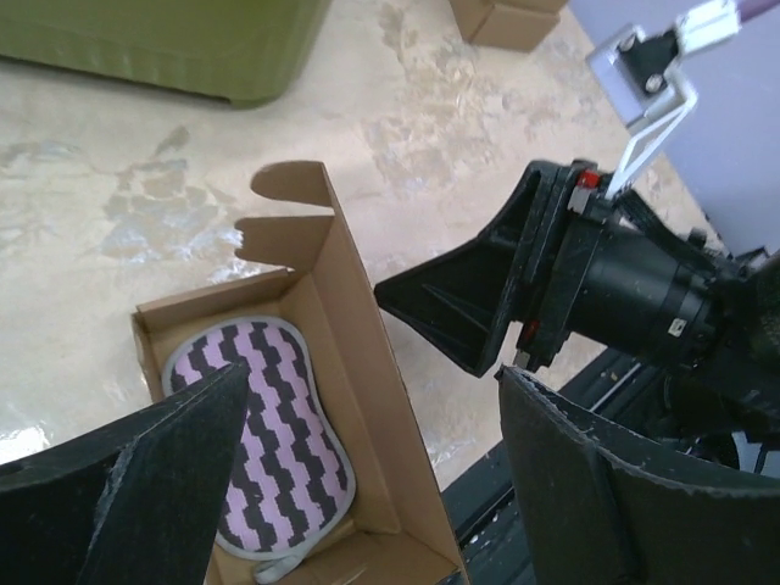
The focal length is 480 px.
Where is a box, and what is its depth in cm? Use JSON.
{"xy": [516, 24], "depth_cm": 50.4}
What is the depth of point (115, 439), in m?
0.087
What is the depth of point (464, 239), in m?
0.434
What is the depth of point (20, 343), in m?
0.279
